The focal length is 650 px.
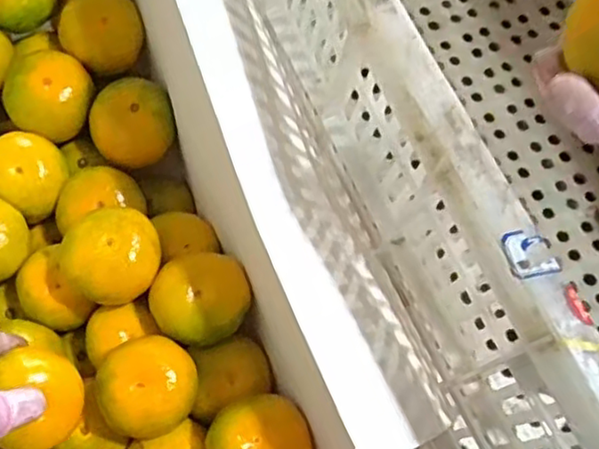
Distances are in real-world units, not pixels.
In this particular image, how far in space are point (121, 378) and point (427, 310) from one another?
0.199 meters

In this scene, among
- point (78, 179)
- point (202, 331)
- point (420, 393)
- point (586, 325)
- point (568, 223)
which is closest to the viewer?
point (586, 325)

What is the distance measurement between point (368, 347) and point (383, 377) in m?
0.019

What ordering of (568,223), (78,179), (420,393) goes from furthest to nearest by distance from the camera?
1. (568,223)
2. (78,179)
3. (420,393)

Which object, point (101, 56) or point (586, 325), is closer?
point (586, 325)

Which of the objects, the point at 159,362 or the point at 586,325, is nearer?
the point at 586,325

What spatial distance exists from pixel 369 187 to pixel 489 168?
138 millimetres

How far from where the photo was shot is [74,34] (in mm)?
514

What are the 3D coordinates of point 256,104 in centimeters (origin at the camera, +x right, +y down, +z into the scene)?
(-3.1, -7.6, 43.1)

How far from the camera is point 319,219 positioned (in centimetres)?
42.8

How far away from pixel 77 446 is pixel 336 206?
24.4 centimetres

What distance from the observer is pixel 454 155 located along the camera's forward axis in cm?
32.5

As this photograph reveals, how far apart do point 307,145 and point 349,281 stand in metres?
0.118

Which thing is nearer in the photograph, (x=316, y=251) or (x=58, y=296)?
(x=316, y=251)

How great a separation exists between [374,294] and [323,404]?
8.9 centimetres

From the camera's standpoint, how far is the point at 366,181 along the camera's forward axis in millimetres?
457

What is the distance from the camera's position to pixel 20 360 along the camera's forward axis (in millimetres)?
363

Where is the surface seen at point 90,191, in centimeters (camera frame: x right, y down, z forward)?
(-16.0, -2.4, 47.7)

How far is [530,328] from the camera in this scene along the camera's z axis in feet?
1.067

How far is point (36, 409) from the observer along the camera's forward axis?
1.127 feet

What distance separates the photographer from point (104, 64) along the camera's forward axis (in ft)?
1.720

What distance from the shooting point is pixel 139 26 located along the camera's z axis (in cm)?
53.6

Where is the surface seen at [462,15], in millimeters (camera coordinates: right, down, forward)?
(168, -222, 772)
